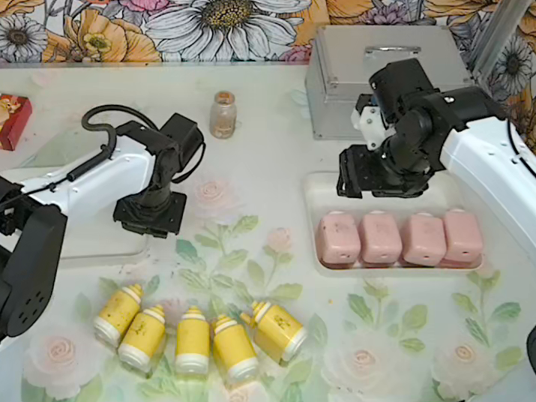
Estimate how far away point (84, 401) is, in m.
0.814
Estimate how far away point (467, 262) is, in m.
0.906
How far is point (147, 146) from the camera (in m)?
0.683
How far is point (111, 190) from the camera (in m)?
0.621
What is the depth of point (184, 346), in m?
0.789
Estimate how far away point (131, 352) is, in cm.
77.7
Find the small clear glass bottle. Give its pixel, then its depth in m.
(223, 106), 1.055 m
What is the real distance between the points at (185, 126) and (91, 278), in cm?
32.3
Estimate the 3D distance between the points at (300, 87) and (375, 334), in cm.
52.4
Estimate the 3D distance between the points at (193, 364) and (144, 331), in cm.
8.0
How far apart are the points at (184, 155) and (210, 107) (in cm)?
29.5
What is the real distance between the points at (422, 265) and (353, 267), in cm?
10.6
